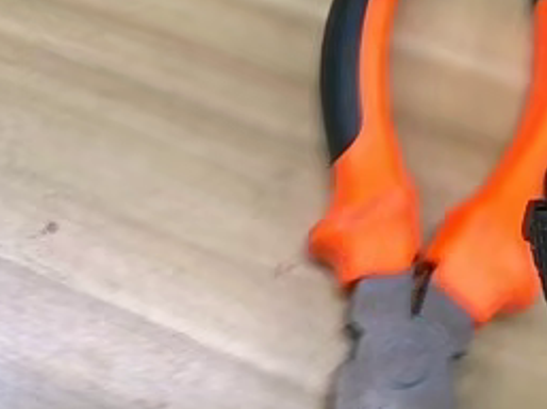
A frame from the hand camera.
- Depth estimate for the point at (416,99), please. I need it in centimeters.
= 19.6
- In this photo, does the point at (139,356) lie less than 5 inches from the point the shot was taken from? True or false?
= false
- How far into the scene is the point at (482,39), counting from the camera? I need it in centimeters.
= 20.3
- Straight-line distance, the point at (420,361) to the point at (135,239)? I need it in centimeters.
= 6.3
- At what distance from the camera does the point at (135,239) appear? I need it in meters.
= 0.179
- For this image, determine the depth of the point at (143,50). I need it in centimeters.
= 19.4
